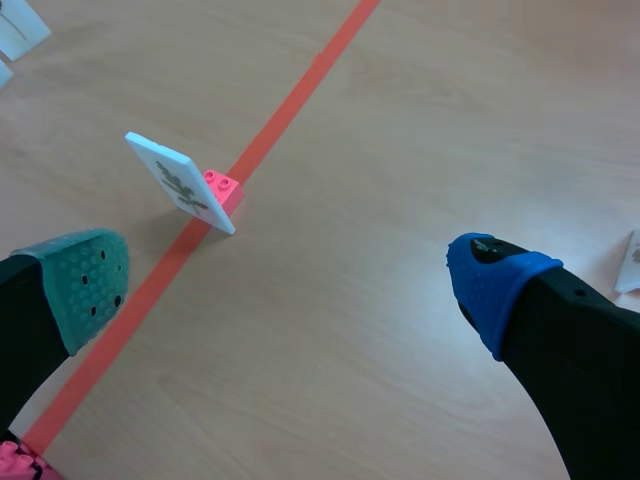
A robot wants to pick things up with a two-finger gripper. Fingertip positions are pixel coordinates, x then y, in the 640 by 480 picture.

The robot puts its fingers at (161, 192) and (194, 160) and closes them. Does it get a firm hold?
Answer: Yes

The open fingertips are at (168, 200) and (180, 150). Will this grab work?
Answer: Yes

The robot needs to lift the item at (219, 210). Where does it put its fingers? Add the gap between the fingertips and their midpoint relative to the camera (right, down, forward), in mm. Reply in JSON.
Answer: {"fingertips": [[135, 166], [219, 187]], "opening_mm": 70, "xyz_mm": [-106, -44, 276]}

